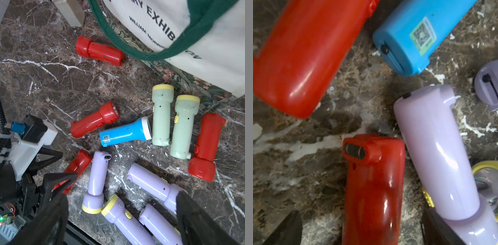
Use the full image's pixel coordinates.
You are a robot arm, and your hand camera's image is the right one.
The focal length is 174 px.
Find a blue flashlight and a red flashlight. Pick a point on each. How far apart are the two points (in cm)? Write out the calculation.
Blue flashlight: pixel (437, 14), depth ≈ 10.5 cm
Red flashlight: pixel (373, 194), depth ≈ 10.0 cm
Gap in the image plane ≈ 10.7 cm
Depth gap = 10.5 − 10.0 = 0.5 cm
Total distance = √(gap in the image plane² + depth gap²) = √(10.7² + 0.5²) = 10.7 cm
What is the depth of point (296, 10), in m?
0.081
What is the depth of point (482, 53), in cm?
16.2
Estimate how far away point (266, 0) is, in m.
0.102
